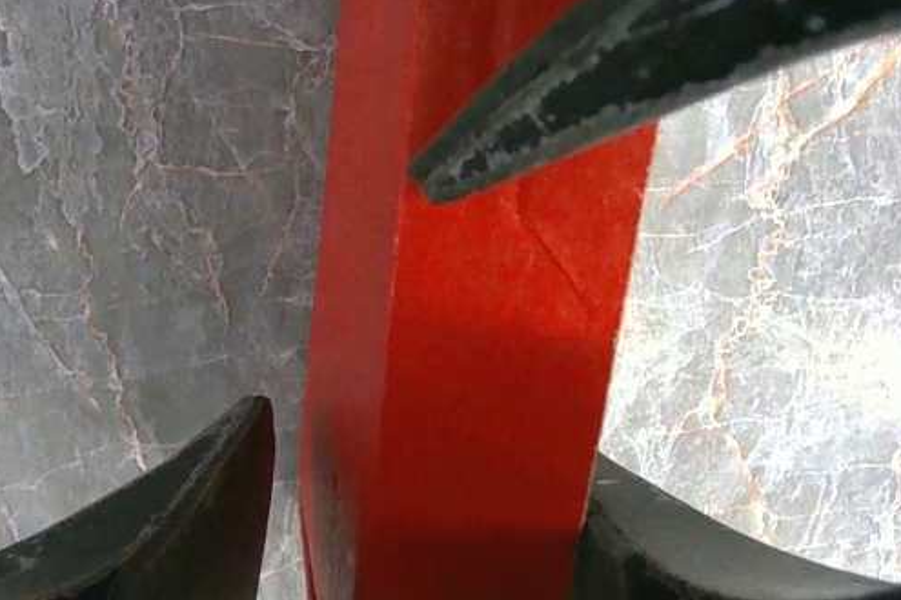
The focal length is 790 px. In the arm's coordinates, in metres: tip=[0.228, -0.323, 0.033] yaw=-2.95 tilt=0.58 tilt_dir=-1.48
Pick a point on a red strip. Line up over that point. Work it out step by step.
Red strip: at (472, 288)
Where the gripper would land: (385, 411)
Offset right in the picture: about 0.006 m
Offset up in the picture: about 0.041 m
Picture right, in the arm's axes = (cos(yaw), sin(yaw)) = (cos(-2.95), sin(-2.95)) = (-0.982, -0.190)
Picture up, in the arm's axes = (-sin(yaw), cos(yaw)) = (0.190, -0.982)
Move = offset right * picture right + offset up * picture up = 0.006 * (-0.982, -0.190) + 0.041 * (0.190, -0.982) = (0.002, -0.041) m
Target = tip + move = (0.228, -0.323) + (0.002, -0.041) = (0.230, -0.364) m
Distance to move = sqrt(0.002^2 + (-0.041)^2) = 0.041 m
Lined up already (within 0.02 m)? 0.041 >= 0.02, so no
